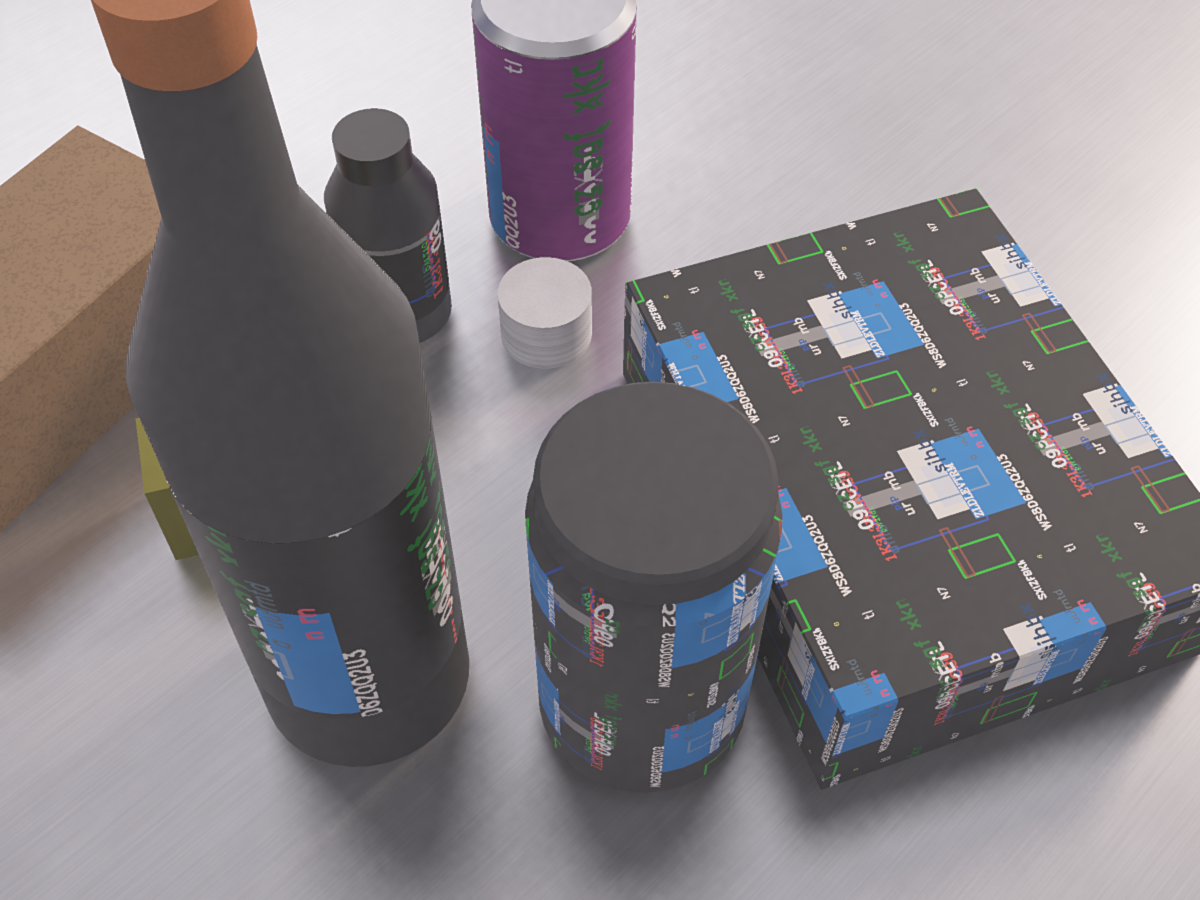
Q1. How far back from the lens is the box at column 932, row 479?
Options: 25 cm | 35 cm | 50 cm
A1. 50 cm

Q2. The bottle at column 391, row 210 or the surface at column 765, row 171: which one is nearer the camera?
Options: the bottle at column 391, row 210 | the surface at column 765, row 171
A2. the bottle at column 391, row 210

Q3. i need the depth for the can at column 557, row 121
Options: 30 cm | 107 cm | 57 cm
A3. 57 cm

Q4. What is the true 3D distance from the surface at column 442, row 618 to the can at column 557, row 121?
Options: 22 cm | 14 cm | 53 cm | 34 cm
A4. 22 cm

